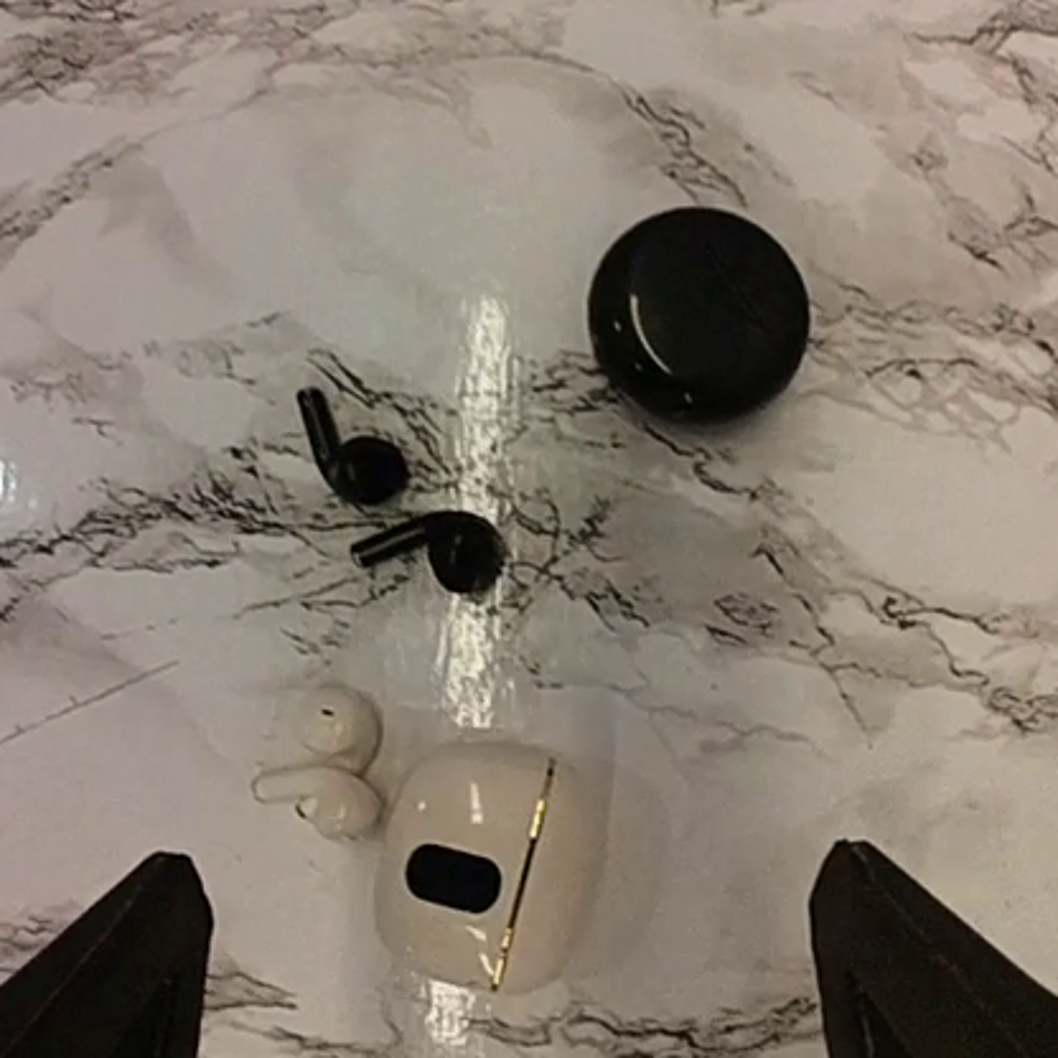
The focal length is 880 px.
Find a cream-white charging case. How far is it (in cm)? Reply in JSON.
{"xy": [489, 863], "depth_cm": 15.9}
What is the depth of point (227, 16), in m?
0.226
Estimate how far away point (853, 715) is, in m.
0.181
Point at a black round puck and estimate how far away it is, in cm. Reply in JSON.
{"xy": [698, 301], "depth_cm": 18.2}
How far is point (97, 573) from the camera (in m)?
0.198
